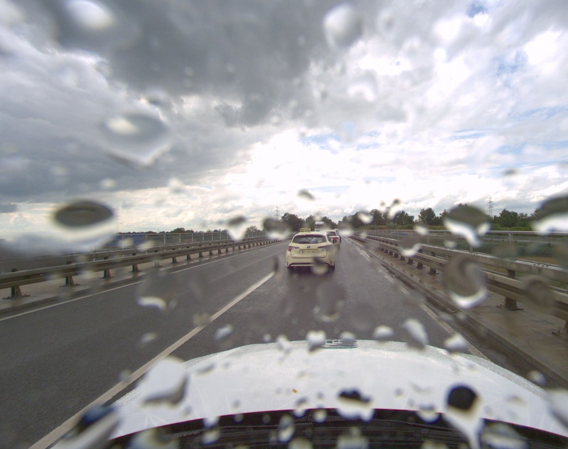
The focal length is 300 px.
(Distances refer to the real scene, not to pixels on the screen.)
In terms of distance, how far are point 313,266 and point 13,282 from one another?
23.7 ft

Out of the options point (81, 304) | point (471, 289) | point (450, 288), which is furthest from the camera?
point (81, 304)

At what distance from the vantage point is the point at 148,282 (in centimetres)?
971

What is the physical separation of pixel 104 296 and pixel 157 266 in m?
5.25

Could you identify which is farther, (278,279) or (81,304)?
(278,279)

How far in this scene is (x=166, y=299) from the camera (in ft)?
23.4

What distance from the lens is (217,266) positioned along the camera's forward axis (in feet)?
44.2

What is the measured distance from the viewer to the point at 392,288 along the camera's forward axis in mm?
7086

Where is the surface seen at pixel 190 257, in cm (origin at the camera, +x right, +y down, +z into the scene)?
(-449, 163, 1569)

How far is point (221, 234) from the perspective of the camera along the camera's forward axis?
94.5ft

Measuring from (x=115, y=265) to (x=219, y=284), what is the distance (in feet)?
12.7

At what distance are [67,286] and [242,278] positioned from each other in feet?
14.9

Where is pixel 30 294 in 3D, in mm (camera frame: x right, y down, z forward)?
(-5853, 1634, 8030)

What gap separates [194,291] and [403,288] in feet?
17.0

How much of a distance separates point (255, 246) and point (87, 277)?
17.1 m

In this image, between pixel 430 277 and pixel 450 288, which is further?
pixel 430 277

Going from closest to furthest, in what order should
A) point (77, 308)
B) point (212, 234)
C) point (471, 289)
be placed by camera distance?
point (471, 289)
point (77, 308)
point (212, 234)

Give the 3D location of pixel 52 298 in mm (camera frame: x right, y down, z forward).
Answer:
(-5087, 1650, 7561)

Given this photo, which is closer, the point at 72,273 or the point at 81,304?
the point at 81,304

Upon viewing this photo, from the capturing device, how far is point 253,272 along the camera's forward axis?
11144 mm

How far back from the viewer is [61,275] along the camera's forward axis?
8478mm

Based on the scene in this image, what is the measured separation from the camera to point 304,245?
10.1 meters

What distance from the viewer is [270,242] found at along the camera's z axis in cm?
3417
